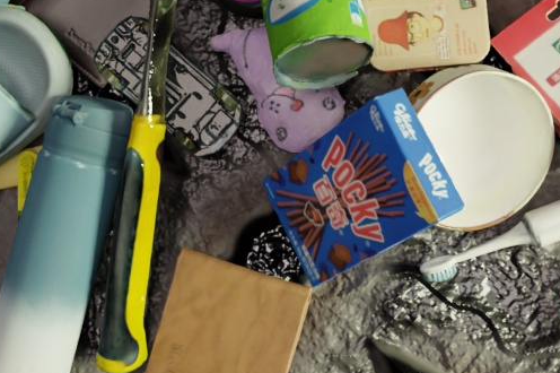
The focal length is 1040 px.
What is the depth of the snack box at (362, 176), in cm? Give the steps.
Opposite edges: (280, 225), (433, 145)
Real size ≈ 11.4 cm
Apparent size = sqrt((433 - 280)^2 + (225 - 145)^2) = 173 px
Depth = focal length * real size / apparent size = 1040 * 11.4 / 173 = 68.5 cm
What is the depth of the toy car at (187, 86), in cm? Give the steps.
Opposite edges: (105, 35), (229, 141)
Real size ≈ 12.0 cm
Apparent size = sqrt((229 - 105)^2 + (141 - 35)^2) = 163 px
Depth = focal length * real size / apparent size = 1040 * 12.0 / 163 = 76.6 cm
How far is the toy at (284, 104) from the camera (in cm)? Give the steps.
Opposite edges: (235, 28), (316, 141)
Real size ≈ 10.1 cm
Apparent size = sqrt((316 - 235)^2 + (141 - 28)^2) = 139 px
Depth = focal length * real size / apparent size = 1040 * 10.1 / 139 = 75.6 cm
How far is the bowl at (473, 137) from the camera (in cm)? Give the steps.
Opposite edges: (481, 64), (481, 229)
Real size ≈ 11.3 cm
Apparent size = 229 - 64 = 165 px
Depth = focal length * real size / apparent size = 1040 * 11.3 / 165 = 71.2 cm
